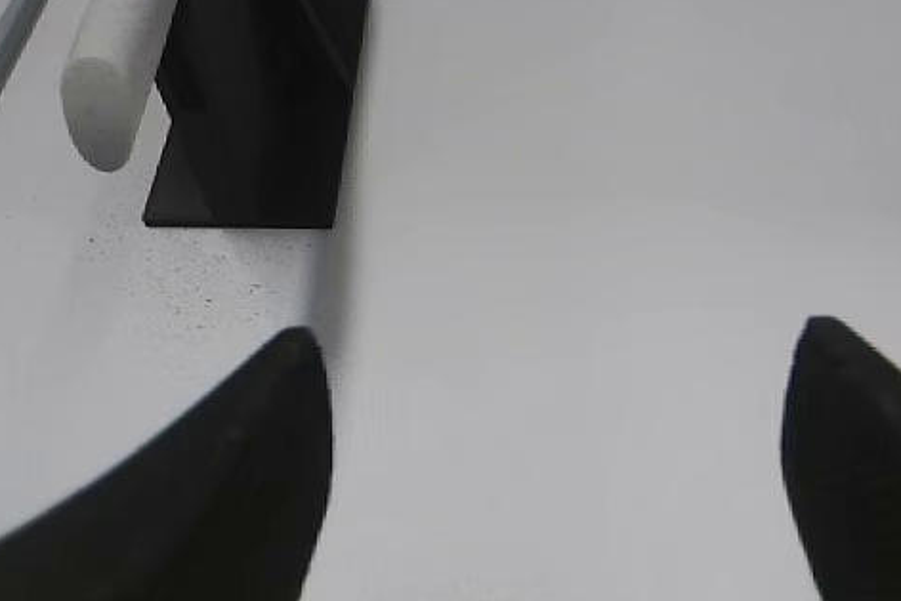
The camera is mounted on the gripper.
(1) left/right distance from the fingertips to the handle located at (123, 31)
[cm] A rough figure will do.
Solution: 12 centimetres left
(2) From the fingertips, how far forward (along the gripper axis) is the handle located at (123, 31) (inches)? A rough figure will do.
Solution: 6 inches
